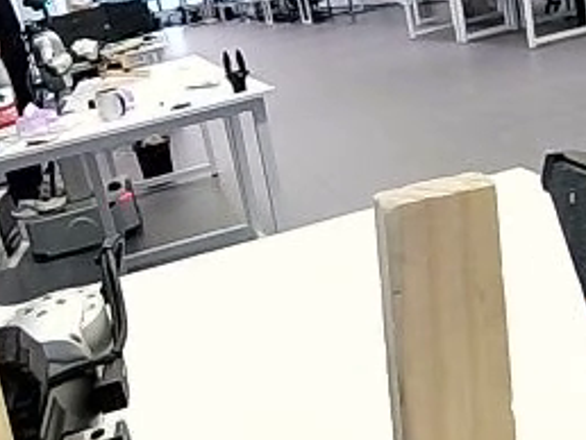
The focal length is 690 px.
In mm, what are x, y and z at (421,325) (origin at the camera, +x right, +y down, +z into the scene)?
(32, 26, 184)

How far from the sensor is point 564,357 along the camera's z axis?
1.763 ft

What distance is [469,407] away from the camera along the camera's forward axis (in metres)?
0.191

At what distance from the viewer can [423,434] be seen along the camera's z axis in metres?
0.193

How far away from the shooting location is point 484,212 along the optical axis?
179 mm

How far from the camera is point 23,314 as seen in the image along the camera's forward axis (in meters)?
0.348

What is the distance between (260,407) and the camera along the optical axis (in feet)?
1.828

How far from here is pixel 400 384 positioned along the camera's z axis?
0.190m

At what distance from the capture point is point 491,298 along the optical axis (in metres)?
0.184

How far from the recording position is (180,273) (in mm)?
838
